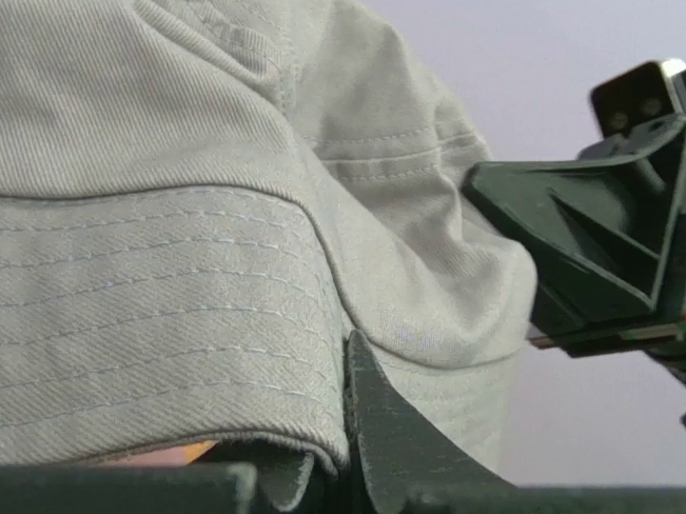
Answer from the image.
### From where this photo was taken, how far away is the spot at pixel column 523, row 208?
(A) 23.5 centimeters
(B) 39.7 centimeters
A

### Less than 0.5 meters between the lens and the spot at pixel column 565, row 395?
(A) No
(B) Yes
A

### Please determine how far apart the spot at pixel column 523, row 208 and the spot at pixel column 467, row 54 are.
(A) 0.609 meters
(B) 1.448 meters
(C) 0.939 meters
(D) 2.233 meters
A

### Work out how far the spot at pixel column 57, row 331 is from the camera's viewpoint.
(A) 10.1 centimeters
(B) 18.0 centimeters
A

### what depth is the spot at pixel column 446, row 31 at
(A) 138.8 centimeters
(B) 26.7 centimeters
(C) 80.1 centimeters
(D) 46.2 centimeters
C

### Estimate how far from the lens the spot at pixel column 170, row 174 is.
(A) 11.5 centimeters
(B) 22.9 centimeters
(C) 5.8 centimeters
A

